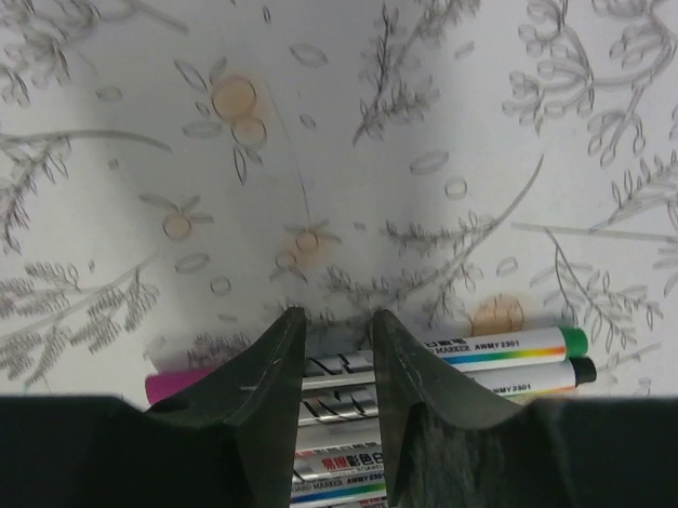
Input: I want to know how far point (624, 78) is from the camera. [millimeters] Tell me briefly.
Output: 129 millimeters or so.
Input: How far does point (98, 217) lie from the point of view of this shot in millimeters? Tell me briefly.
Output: Approximately 143 millimeters.
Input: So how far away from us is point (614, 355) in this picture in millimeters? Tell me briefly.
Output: Looks like 155 millimeters.
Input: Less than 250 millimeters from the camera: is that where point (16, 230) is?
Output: Yep
